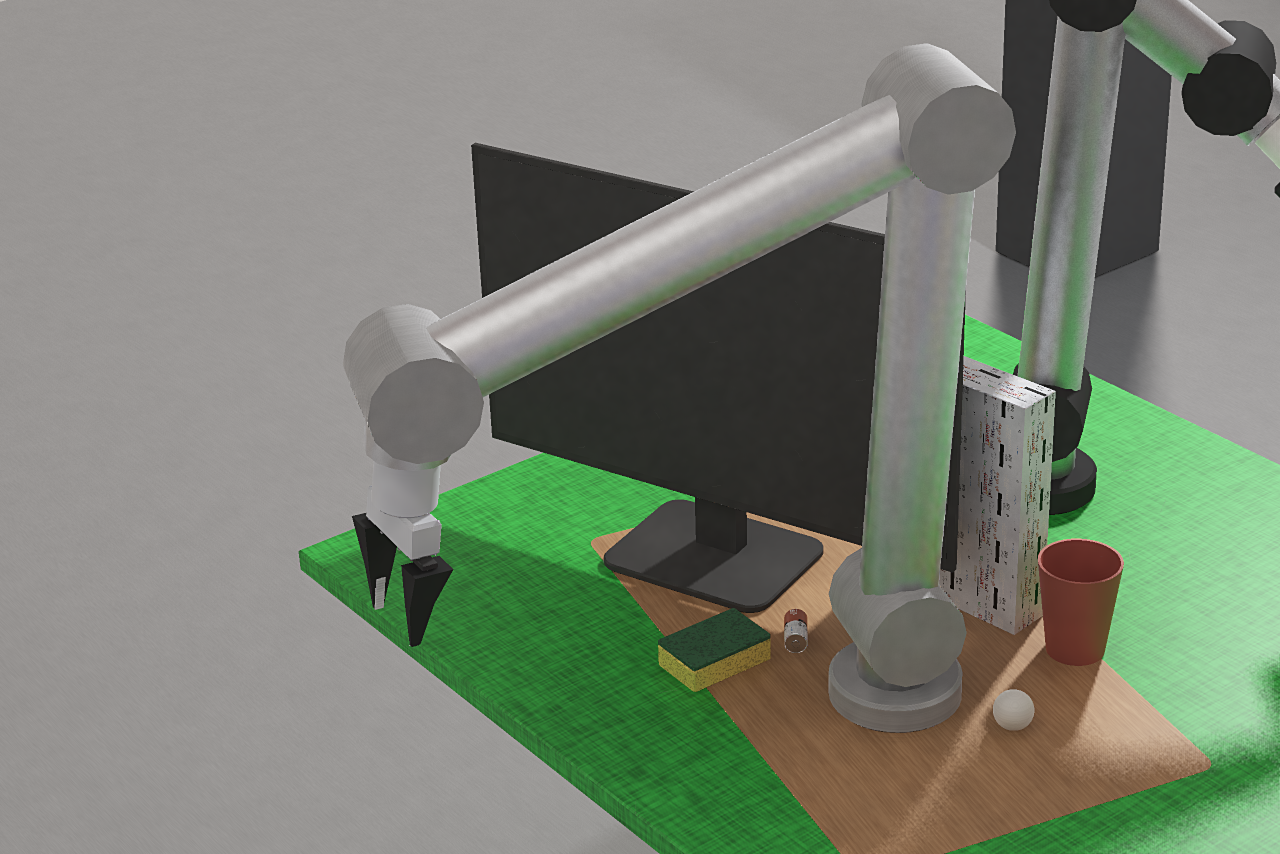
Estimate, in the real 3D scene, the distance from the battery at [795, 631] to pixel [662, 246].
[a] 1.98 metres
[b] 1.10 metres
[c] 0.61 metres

[c]

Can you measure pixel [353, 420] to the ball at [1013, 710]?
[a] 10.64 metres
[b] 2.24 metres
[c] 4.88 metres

[b]

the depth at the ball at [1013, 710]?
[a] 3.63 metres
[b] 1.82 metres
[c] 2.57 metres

[c]

